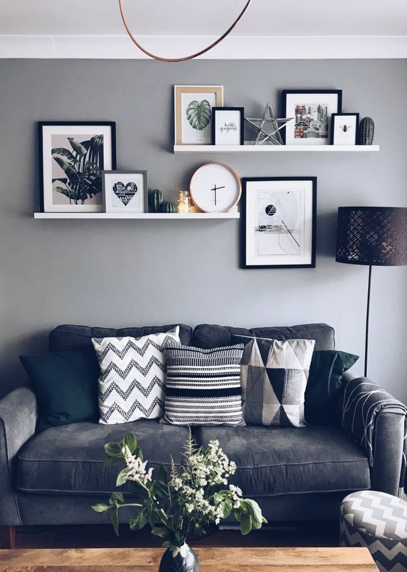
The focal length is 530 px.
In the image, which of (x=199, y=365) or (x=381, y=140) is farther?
(x=381, y=140)

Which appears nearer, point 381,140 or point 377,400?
point 377,400

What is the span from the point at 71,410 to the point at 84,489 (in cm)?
47

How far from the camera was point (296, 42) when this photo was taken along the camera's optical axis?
3152 mm

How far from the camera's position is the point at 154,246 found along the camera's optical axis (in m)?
3.28

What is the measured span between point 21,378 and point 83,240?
0.94 meters

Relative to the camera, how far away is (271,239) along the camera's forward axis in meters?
3.28

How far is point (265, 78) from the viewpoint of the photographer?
10.5 ft

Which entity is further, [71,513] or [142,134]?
[142,134]

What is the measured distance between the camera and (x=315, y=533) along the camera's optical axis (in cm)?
260

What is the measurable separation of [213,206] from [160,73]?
0.85m

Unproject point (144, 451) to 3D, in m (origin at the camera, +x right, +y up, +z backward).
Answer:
(-0.27, -0.76, -2.43)

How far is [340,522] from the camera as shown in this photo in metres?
2.18

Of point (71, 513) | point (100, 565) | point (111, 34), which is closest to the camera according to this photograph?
point (100, 565)

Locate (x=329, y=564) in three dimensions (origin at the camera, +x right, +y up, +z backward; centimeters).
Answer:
(40, -89, -169)

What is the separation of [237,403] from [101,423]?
70 cm

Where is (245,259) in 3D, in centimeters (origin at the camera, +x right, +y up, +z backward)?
(26, 17, -327)

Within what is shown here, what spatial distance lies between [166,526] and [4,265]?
2243mm

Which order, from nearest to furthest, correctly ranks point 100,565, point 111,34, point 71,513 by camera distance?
point 100,565, point 71,513, point 111,34

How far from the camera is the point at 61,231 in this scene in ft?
10.6

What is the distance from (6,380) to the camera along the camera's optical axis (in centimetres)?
330

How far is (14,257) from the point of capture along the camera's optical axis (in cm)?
325

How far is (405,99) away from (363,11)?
69 centimetres
